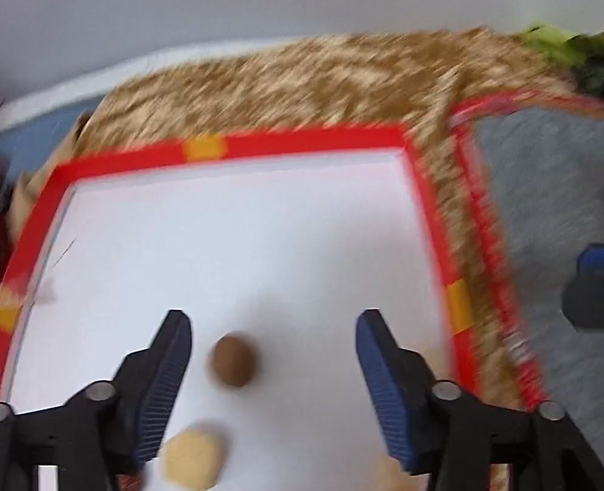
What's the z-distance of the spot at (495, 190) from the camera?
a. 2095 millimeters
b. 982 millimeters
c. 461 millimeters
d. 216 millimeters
d. 216 millimeters
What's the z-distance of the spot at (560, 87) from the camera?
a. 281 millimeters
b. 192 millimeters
a. 281 millimeters
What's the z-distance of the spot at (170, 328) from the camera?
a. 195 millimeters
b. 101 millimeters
b. 101 millimeters
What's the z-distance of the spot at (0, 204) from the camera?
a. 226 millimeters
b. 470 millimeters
a. 226 millimeters
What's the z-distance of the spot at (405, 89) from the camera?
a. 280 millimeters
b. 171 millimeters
a. 280 millimeters
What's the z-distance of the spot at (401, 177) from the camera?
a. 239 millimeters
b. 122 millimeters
a. 239 millimeters
